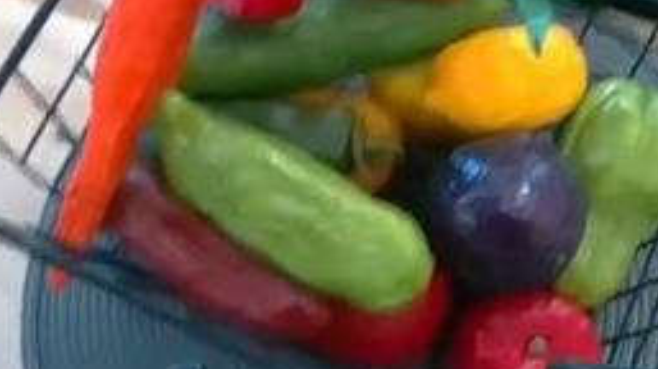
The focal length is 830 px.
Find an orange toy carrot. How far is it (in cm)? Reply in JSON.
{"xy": [154, 8], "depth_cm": 30.8}
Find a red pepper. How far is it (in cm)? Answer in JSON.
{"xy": [526, 329], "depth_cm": 34.3}
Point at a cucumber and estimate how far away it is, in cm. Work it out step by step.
Position in the image: (344, 242)
Edges: (160, 130), (422, 291)
Size in the image = √((422 − 160)² + (291 − 130)²) = 308 px
Physical size ≈ 12.2 cm
Depth = focal length × physical size ÷ size in the image = 830 × 12.2 ÷ 308 = 32.9 cm
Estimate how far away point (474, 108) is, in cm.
35.7
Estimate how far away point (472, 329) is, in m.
0.35
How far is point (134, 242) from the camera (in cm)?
34.1
